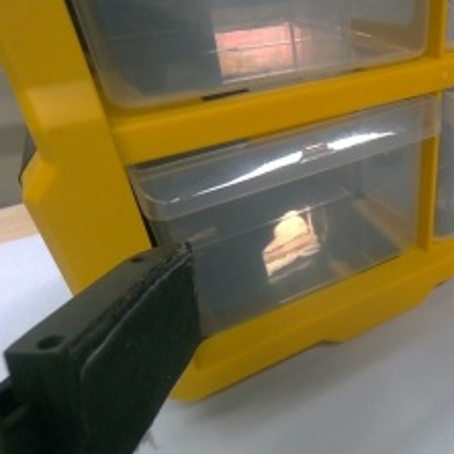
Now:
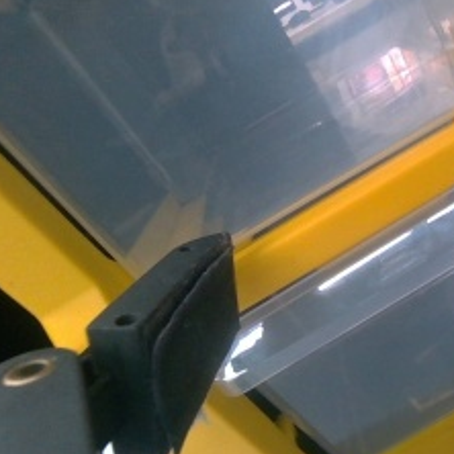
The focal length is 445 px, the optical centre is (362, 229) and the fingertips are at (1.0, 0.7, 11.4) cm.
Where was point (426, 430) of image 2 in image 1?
[267, 315]
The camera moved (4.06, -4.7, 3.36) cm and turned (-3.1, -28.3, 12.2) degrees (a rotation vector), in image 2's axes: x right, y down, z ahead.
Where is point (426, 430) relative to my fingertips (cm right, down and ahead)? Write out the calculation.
In image 1: (267, 315)
Lens distortion: small
With the camera's turn undone = (267, 315) rotated by (3.1, 28.3, -12.2) degrees = (508, 286)
Parallax in y = 286 - 430 = -144 px
Pixels from centre = 286 - 229 = 57 px
Depth = (focal length * move down - pixels from centre * move ahead) / parallax = (445 * (-4.7) - 57 * 3.36) / (-144) = (-2091.5 - 191.52) / (-144) = -2283.02 / (-144) = 15.9 cm
Right of the camera = (x - centre x) * depth / focal length = (426 - 362) * 15.9 / 445 = 2.3 cm
Down from the camera = (y - centre y) * depth / focal length = (430 - 229) * 15.9 / 445 = 7.2 cm
Offset = (right, down, depth) - fingertips = (2.3, 7.2, 15.9) - (1.0, 0.7, 11.4) = (1.3, 6.5, 4.5) cm
Would closing now pinch that exact spot? no
